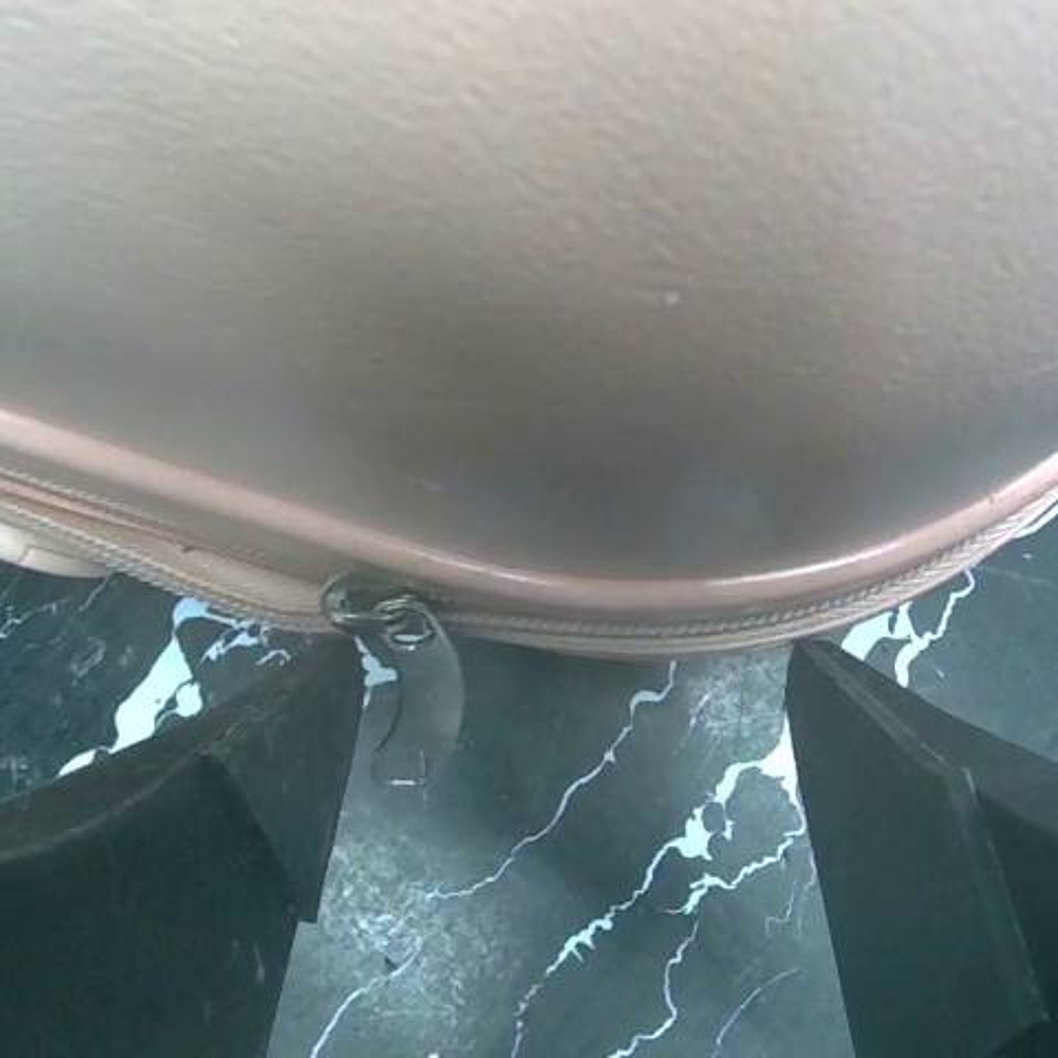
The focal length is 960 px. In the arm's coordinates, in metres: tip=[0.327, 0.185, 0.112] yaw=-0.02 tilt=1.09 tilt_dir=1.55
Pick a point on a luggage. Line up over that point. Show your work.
Luggage: at (611, 318)
Going straight down, the gripper lands at: (571, 661)
Offset right in the image ≈ 0.005 m
Offset up in the image ≈ 0.018 m
Image right, in the arm's axes = (cos(yaw), sin(yaw)) = (cos(-0.02), sin(-0.02)) = (1.000, -0.020)
Image up, in the arm's axes = (-sin(yaw), cos(yaw)) = (0.020, 1.000)
Move = offset right · image right + offset up · image up = 0.005 · (1.000, -0.020) + 0.018 · (0.020, 1.000) = (0.005, 0.018) m
Target = tip + move = (0.327, 0.185) + (0.005, 0.018) = (0.332, 0.203) m
Length of the move = √(0.005² + 0.018²) = 0.019 m
Lined up before moving (within 0.02 m)? 0.019 < 0.02, so yes
